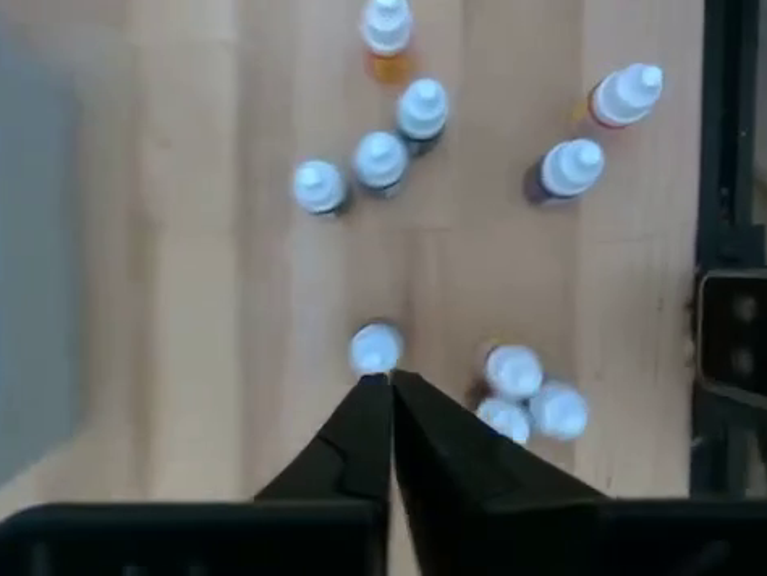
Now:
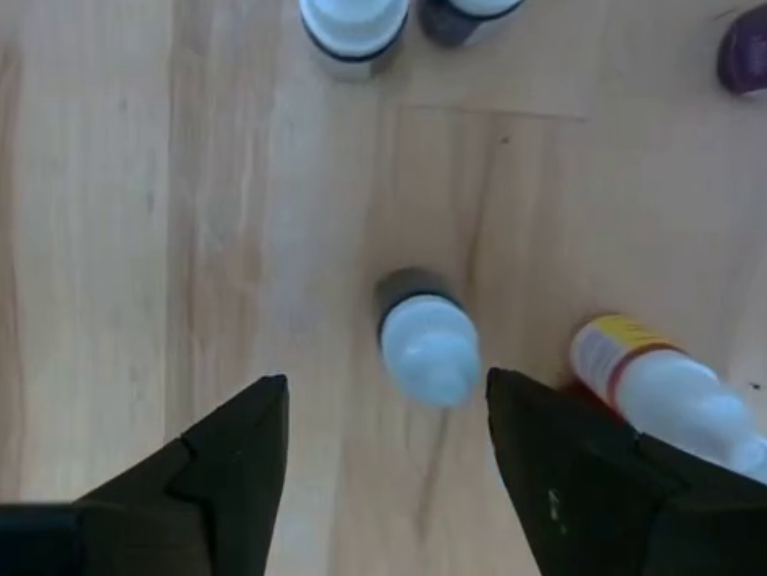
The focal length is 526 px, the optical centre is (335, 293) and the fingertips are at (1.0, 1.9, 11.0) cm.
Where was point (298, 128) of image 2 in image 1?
[303, 248]
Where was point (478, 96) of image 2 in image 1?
[397, 221]
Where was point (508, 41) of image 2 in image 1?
[409, 192]
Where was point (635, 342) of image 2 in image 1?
[495, 342]
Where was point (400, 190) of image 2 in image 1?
[362, 274]
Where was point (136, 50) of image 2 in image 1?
[220, 220]
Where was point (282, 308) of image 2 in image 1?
[304, 345]
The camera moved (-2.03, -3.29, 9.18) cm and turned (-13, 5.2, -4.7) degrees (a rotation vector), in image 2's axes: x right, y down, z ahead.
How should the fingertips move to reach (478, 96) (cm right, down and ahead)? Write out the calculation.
Match in image 1: (397, 221)
Lens distortion: small
Corrected for the turn = (397, 221) rotated by (13, -5.2, 4.7) degrees = (362, 98)
Disparity in x = 362 - 478 = -116 px
Pixels from centre = 362 - 335 = 27 px
Depth = (focal length × move right - pixels from centre × move ahead) / disparity = (526 × (-2.03) - 27 × 9.18) / (-116) = (-1067.78 - 247.86) / (-116) = -1315.64 / (-116) = 11.3 cm
Right of the camera = (x - centre x) × depth / focal length = (478 - 335) × 11.3 / 526 = 3.1 cm
Down from the camera = (y - centre y) × depth / focal length = (96 - 293) × 11.3 / 526 = -4.2 cm
From the fingertips = (right, down, depth) - fingertips = (3.1, -4.2, 11.3) - (1.0, 1.9, 11.0) = (2.1, -6.1, 0.3) cm
Would closing now pinch that exact spot? no
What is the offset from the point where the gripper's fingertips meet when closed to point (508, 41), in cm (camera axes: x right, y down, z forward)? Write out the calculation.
Match in image 1: (409, 192)
Lens distortion: small
Corrected for the turn = (409, 192) rotated by (13, -5.2, 4.7) degrees = (378, 67)
Disparity in x = 378 - 508 = -130 px
Pixels from centre = 378 - 335 = 43 px
Depth = (focal length × move right - pixels from centre × move ahead) / disparity = (526 × (-2.03) - 43 × 9.18) / (-130) = (-1067.78 - 394.74) / (-130) = -1462.52 / (-130) = 11.3 cm
Right of the camera = (x - centre x) × depth / focal length = (508 - 335) × 11.3 / 526 = 3.7 cm
Down from the camera = (y - centre y) × depth / focal length = (41 - 293) × 11.3 / 526 = -5.4 cm
From the fingertips = (right, down, depth) - fingertips = (3.7, -5.4, 11.3) - (1.0, 1.9, 11.0) = (2.7, -7.3, 0.3) cm
Would closing now pinch that exact spot? no
